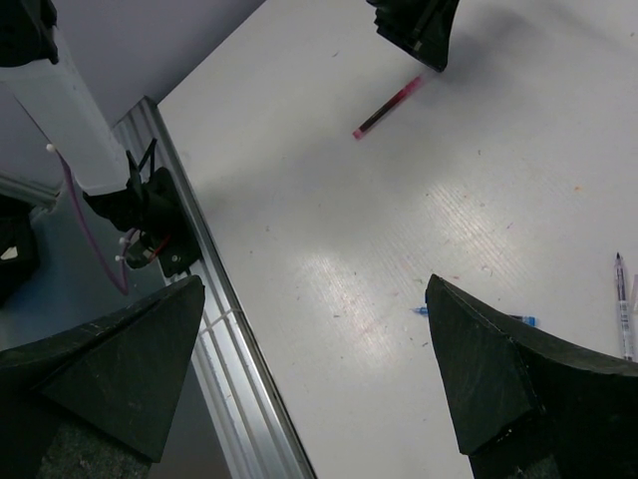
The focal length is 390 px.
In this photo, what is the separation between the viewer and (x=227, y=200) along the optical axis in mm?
601

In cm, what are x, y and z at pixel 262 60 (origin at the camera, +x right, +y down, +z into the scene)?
(-10.7, -29.8, 65.8)

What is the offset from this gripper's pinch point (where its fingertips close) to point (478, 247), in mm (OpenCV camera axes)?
(170, -7, 272)

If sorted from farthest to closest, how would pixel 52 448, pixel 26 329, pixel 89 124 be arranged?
pixel 26 329 → pixel 89 124 → pixel 52 448

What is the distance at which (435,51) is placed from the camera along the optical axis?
0.460 m

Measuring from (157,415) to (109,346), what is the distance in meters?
0.036

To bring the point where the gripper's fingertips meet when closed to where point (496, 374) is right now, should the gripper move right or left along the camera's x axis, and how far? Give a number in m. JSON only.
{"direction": "right", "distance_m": 0.044}

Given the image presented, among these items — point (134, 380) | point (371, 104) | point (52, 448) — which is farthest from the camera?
point (371, 104)

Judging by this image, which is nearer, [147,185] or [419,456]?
[419,456]

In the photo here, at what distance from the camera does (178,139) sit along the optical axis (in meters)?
0.696

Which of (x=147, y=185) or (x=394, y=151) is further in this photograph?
(x=147, y=185)

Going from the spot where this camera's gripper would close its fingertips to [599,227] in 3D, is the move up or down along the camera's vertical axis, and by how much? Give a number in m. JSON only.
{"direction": "up", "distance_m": 0.029}

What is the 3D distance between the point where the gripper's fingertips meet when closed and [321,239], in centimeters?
36.1

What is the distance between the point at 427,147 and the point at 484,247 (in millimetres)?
145

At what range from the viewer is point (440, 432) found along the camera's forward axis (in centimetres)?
38.7

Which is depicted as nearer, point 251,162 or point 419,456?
point 419,456

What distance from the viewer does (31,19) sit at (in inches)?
11.84

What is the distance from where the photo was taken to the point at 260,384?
48.6cm

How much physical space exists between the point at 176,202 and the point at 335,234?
28.6cm

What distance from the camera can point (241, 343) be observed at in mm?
515

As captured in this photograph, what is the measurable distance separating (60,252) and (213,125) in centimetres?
40.1

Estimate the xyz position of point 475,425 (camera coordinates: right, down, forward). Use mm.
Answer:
(39, 49, 102)

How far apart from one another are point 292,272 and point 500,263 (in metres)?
0.251

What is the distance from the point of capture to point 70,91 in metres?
0.378

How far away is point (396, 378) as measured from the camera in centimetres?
42.0

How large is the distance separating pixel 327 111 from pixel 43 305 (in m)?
0.639

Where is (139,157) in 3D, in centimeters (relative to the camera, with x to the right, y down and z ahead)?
(-34.8, -14.9, 72.4)
